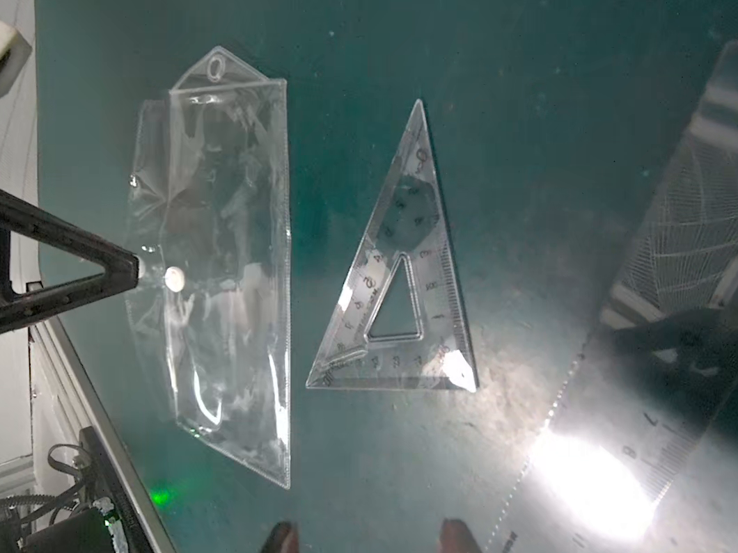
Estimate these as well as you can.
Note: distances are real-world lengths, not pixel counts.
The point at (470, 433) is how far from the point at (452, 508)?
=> 2.8 cm
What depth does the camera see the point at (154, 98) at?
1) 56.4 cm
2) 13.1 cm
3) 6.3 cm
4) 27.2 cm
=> 4
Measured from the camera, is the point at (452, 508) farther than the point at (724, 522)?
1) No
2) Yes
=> 2
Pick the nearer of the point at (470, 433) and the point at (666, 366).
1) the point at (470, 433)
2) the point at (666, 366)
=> 2
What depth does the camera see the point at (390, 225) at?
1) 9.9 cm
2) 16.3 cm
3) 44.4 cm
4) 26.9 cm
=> 2
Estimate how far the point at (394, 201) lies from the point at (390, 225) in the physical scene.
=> 0.8 cm
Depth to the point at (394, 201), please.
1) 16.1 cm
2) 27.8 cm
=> 1
